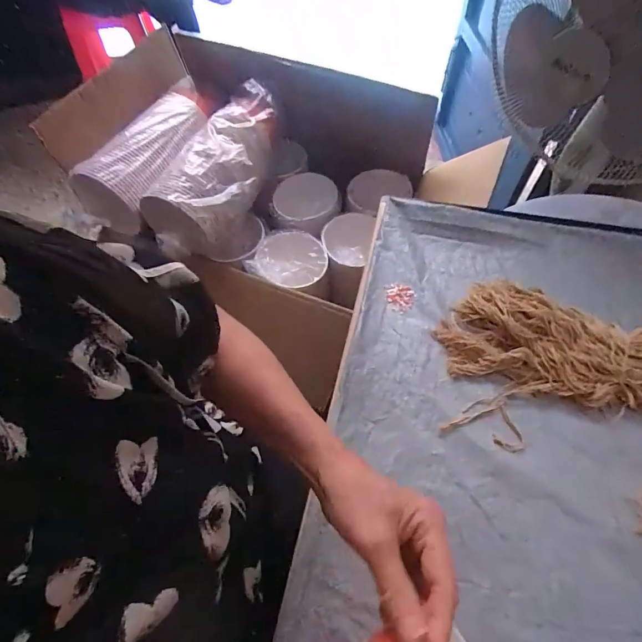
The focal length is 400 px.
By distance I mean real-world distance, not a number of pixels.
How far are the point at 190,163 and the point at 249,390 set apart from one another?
0.63m

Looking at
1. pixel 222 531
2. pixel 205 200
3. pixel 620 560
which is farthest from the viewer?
pixel 205 200

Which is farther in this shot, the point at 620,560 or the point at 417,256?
the point at 417,256

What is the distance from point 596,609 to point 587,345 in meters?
0.30

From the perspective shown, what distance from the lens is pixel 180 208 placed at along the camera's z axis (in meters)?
0.80

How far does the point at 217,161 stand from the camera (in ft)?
2.78

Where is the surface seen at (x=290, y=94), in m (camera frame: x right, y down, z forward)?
(-0.077, -0.576, 1.029)

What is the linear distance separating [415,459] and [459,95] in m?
1.55

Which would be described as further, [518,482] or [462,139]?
[462,139]

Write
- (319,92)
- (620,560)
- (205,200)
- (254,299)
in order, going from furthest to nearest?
1. (319,92)
2. (254,299)
3. (205,200)
4. (620,560)

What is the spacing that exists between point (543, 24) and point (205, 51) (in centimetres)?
74.3

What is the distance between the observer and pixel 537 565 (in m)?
0.45

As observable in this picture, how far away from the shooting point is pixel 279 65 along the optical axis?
3.094ft

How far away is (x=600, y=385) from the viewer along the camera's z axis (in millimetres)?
528

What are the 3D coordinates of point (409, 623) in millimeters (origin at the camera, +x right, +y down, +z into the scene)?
(56, 192, 256)

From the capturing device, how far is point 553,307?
0.57 m

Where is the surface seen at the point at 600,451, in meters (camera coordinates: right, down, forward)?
(0.354, 0.166, 0.513)

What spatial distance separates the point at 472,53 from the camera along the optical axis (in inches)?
55.41

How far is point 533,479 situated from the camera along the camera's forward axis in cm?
49.9

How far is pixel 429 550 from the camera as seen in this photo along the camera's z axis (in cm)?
27.9

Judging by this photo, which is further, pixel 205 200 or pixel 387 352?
pixel 205 200

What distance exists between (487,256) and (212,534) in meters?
0.59

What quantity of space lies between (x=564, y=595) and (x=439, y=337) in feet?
1.07
